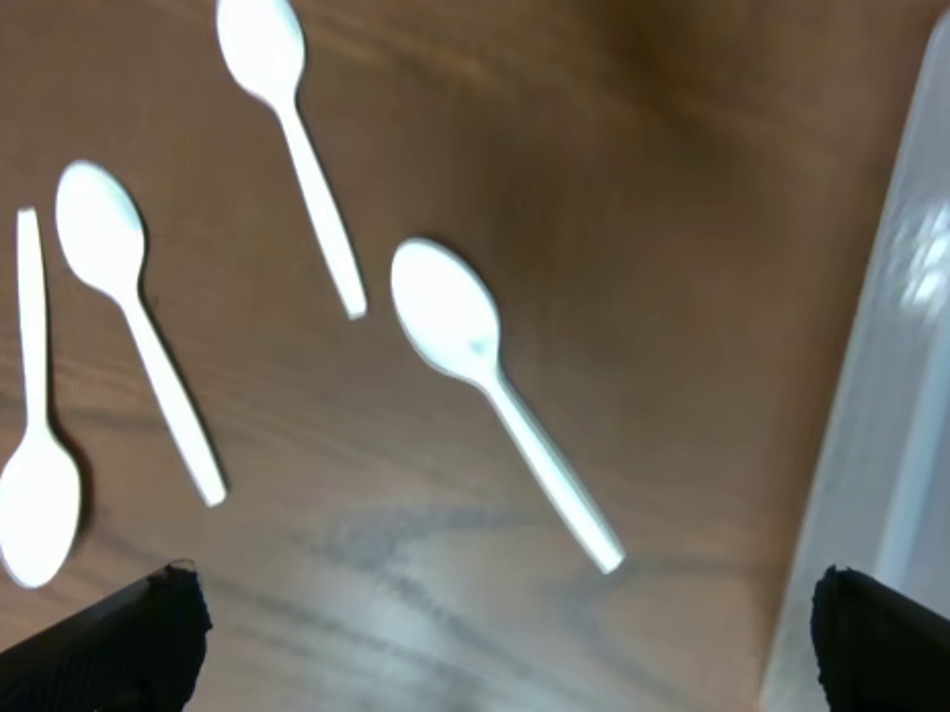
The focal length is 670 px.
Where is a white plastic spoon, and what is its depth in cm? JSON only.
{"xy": [37, 493], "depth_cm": 29.4}
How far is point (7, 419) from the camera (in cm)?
30.3
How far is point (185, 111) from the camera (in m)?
0.304
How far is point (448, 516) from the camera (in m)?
0.299
